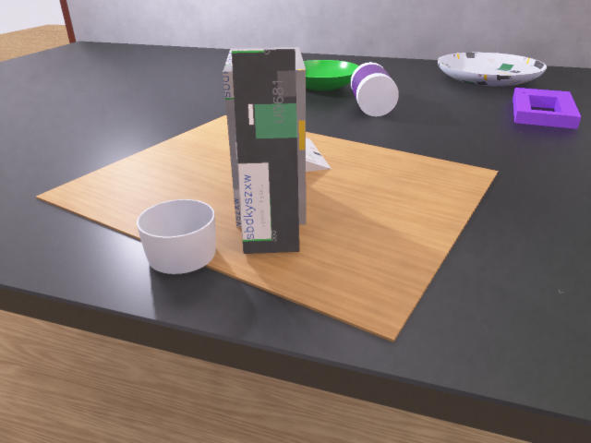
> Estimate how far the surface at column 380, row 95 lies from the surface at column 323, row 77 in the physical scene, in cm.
12.7 centimetres
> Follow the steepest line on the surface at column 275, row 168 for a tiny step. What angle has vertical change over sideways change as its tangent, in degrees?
76 deg
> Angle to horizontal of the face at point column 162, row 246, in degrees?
88 deg
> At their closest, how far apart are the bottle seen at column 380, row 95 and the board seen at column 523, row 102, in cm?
15.9 centimetres
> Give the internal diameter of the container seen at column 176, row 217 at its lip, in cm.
5.6 centimetres
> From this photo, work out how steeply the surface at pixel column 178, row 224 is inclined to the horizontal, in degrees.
84 deg
